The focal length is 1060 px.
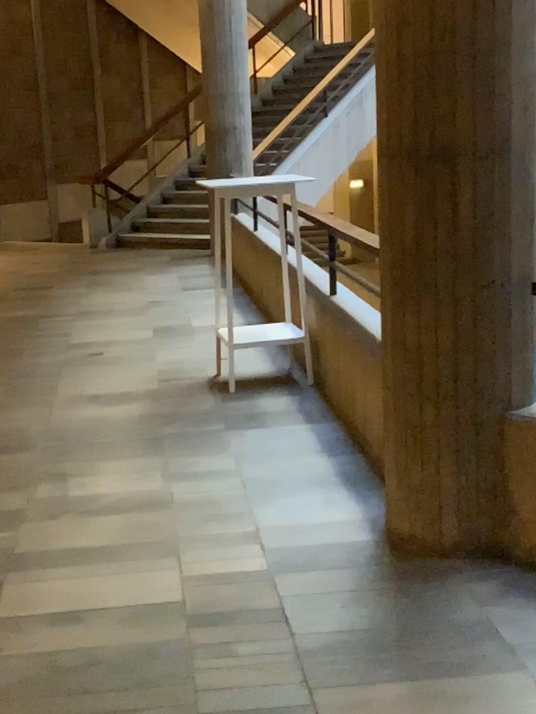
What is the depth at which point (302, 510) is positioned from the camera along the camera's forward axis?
418 cm

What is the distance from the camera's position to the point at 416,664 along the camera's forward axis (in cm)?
301

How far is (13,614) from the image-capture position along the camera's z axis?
3.35 m

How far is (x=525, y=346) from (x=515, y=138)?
72 centimetres

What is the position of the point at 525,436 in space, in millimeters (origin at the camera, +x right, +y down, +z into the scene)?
(859, 262, 3606)

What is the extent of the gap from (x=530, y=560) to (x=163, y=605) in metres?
1.23

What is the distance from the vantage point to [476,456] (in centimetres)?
363

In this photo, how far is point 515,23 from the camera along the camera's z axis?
3323mm

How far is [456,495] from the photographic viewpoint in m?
3.65

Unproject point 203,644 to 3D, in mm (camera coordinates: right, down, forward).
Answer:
(-192, 839, 3145)

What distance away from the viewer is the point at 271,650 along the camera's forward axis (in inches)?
122

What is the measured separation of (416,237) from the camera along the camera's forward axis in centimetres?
358

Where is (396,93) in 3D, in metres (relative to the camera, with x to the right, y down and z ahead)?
(0.43, -0.87, 3.48)

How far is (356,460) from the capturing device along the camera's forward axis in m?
4.69
